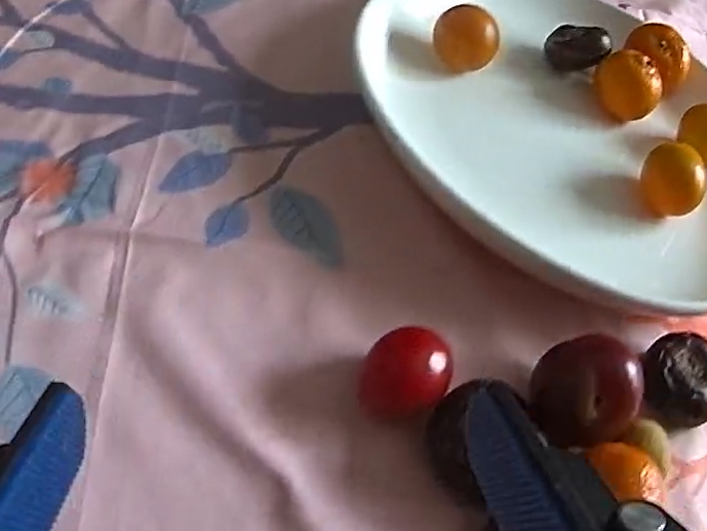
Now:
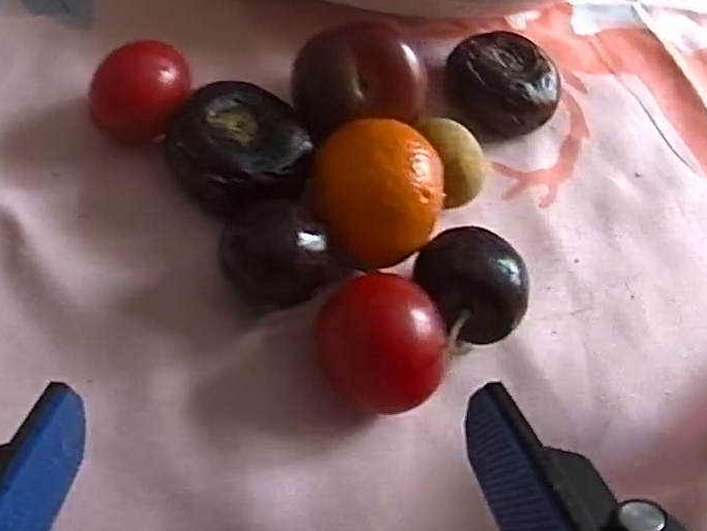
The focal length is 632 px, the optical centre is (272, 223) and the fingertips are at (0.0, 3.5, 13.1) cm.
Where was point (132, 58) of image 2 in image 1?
[406, 345]
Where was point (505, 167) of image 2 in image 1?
[674, 458]
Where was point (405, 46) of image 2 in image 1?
[630, 364]
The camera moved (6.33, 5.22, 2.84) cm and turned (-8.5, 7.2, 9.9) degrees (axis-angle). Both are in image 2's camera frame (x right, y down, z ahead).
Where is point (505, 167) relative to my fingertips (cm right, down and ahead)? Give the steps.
In image 1: (674, 458)
Lens distortion: too large to triangulate
Estimated depth ≈ 19.7 cm
Right of the camera ≈ 7.6 cm
Down from the camera ≈ -1.8 cm
Offset = (right, down, depth) − fingertips = (7.6, -1.8, 19.7) − (0.0, 3.5, 13.1) = (7.6, -5.3, 6.6) cm
Would closing now pinch that exact spot? no
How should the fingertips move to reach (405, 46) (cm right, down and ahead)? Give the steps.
In image 1: (630, 364)
Lens distortion: too large to triangulate
Estimated depth ≈ 17.5 cm
Right of the camera ≈ 3.8 cm
Down from the camera ≈ -5.1 cm
Offset = (right, down, depth) − fingertips = (3.8, -5.1, 17.5) − (0.0, 3.5, 13.1) = (3.8, -8.6, 4.4) cm
Would closing now pinch that exact spot? no
